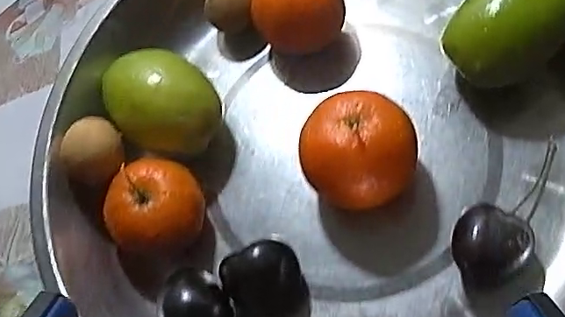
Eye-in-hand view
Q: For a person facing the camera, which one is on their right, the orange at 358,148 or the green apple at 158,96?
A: the green apple
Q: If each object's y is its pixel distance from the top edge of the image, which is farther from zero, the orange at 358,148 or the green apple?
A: the orange
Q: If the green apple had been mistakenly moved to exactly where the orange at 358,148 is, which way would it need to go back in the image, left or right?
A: left
